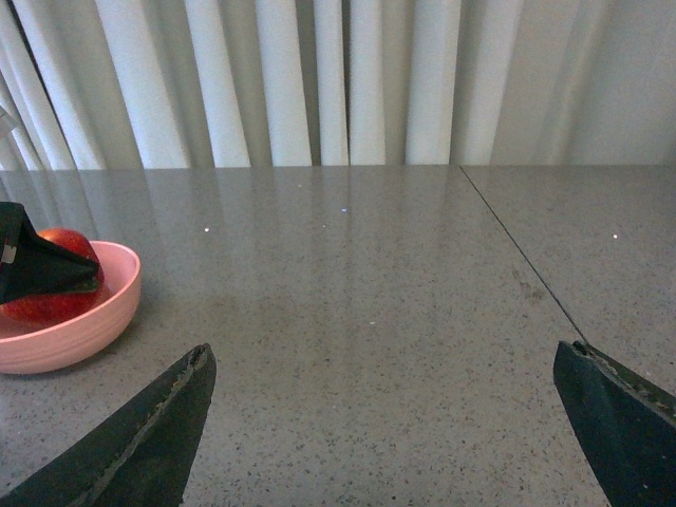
TCP lateral offset to the apple: 232 mm left
end effector to the apple axial: 171 mm
distance from camera to the bowl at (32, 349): 271 mm
left or right from the jaws to the bowl: left
